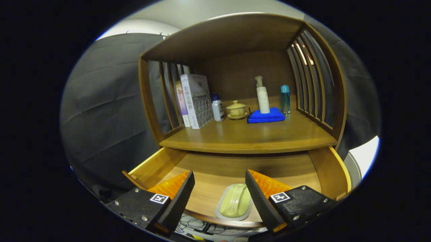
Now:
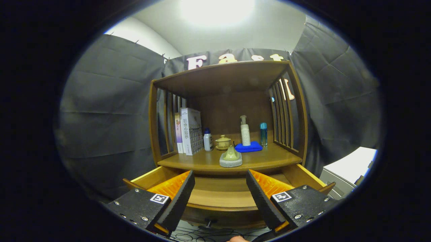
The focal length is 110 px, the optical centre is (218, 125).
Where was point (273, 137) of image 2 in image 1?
[296, 103]
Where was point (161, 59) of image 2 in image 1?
[160, 37]
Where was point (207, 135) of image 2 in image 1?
[216, 103]
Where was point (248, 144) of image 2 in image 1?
[267, 111]
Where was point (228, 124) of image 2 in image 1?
[240, 88]
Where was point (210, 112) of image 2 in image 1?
[220, 76]
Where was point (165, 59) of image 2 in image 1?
[164, 36]
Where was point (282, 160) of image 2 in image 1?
[309, 140]
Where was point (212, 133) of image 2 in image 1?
[222, 99]
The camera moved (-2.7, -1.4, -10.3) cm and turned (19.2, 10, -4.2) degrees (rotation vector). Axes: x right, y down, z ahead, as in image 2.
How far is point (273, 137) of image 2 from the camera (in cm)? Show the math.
Same point in image 1: (296, 103)
Lens distortion: too large to triangulate
Depth ≈ 60.2 cm
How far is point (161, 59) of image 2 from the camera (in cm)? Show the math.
Same point in image 1: (160, 37)
Lens distortion: too large to triangulate
Depth ≈ 110.8 cm
